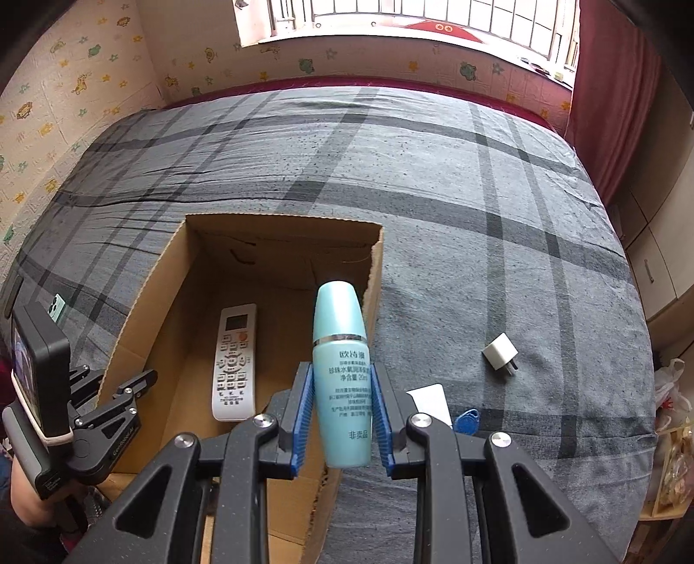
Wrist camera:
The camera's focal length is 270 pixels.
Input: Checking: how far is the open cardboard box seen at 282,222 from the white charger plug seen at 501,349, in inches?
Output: 10.1 inches
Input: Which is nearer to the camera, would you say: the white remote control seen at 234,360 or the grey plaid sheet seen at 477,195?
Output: the white remote control
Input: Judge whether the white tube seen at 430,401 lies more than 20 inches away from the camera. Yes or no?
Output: no
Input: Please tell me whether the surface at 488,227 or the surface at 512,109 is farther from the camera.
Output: the surface at 512,109
